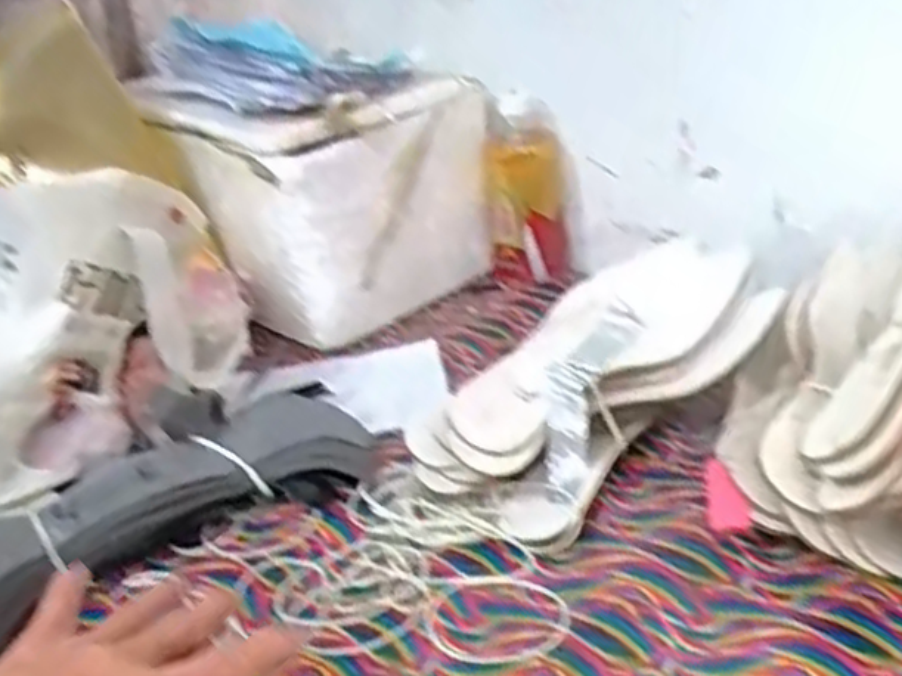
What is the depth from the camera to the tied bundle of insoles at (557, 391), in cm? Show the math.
Edge pixels: (494, 513), (751, 257)
Real size parallel to the image plane ≈ 26.0 cm
Apparent size = √((751 - 494)² + (513 - 257)²) = 363 px
Focal length ≈ 990 px
Depth = focal length · real size / apparent size = 990 · 26.0 / 363 = 70.9 cm
